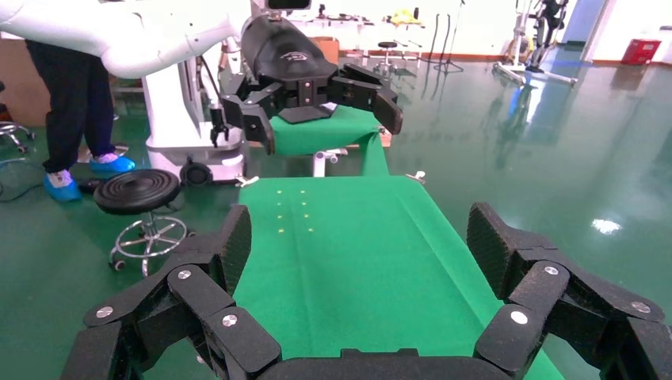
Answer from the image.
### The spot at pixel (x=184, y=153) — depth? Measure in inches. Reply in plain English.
The spot at pixel (x=184, y=153) is at a depth of 73.8 in.

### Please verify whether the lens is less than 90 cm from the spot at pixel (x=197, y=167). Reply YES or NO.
NO

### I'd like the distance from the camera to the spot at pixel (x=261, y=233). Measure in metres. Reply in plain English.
In camera coordinates, the spot at pixel (x=261, y=233) has a depth of 0.828 m.

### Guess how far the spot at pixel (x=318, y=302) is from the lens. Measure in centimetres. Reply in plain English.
Measured from the camera, the spot at pixel (x=318, y=302) is 67.2 cm away.

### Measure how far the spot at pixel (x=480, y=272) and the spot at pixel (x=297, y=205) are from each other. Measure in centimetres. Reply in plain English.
The spot at pixel (x=297, y=205) lies at a distance from the spot at pixel (x=480, y=272) of about 48.4 cm.

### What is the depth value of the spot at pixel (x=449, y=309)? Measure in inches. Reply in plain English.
The spot at pixel (x=449, y=309) is at a depth of 26.4 in.

